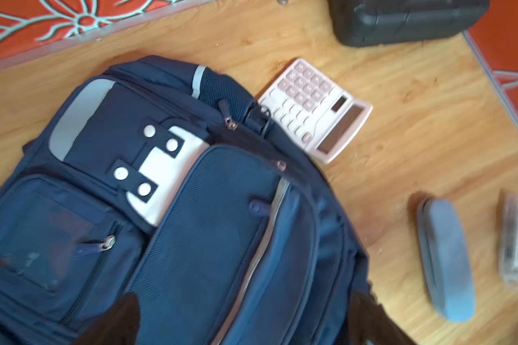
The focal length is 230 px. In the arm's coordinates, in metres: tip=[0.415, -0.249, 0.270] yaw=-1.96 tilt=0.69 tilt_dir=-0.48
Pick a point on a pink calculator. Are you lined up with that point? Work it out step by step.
Pink calculator: pixel (314, 111)
Where the gripper would land if lowered vertically: (228, 254)
Gap right in the picture ≈ 0.134 m
Gap up in the picture ≈ 0.191 m
Picture right, in the arm's axes = (cos(yaw), sin(yaw)) = (cos(-1.96), sin(-1.96)) = (-0.379, -0.925)
Picture up, in the arm's axes = (-sin(yaw), cos(yaw)) = (0.925, -0.379)
Move = gap right × picture right + gap up × picture up = 0.134 × (-0.379, -0.925) + 0.191 × (0.925, -0.379) = (0.126, -0.196) m
Goal = tip + move = (0.415, -0.249) + (0.126, -0.196) = (0.541, -0.445) m
Distance to move = √(0.126² + (-0.196)²) = 0.233 m
Lined up (within 0.02 m)? 0.233 ≥ 0.02, so no
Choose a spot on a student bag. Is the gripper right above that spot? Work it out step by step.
Student bag: pixel (192, 223)
Where the gripper would land if lowered vertically: (228, 254)
Gap right in the picture ≈ -0.042 m
Gap up in the picture ≈ 0.034 m
Picture right, in the arm's axes = (cos(yaw), sin(yaw)) = (cos(-1.96), sin(-1.96)) = (-0.379, -0.925)
Picture up, in the arm's axes = (-sin(yaw), cos(yaw)) = (0.925, -0.379)
Move = gap right × picture right + gap up × picture up = -0.042 × (-0.379, -0.925) + 0.034 × (0.925, -0.379) = (0.047, 0.026) m
Goal = tip + move = (0.415, -0.249) + (0.047, 0.026) = (0.462, -0.223) m
Distance to move = √(0.047² + 0.026²) = 0.054 m
Lined up (within 0.02 m)? 0.054 ≥ 0.02, so no
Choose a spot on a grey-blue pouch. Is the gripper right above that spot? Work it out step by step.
Grey-blue pouch: pixel (444, 259)
Where the gripper would land if lowered vertically: (228, 254)
Gap right in the picture ≈ 0.310 m
Gap up in the picture ≈ -0.017 m
Picture right, in the arm's axes = (cos(yaw), sin(yaw)) = (cos(-1.96), sin(-1.96)) = (-0.379, -0.925)
Picture up, in the arm's axes = (-sin(yaw), cos(yaw)) = (0.925, -0.379)
Move = gap right × picture right + gap up × picture up = 0.310 × (-0.379, -0.925) + (-0.017) × (0.925, -0.379) = (-0.133, -0.280) m
Goal = tip + move = (0.415, -0.249) + (-0.133, -0.280) = (0.282, -0.529) m
Distance to move = √((-0.133)² + (-0.280)²) = 0.310 m
Lined up (within 0.02 m)? 0.310 ≥ 0.02, so no
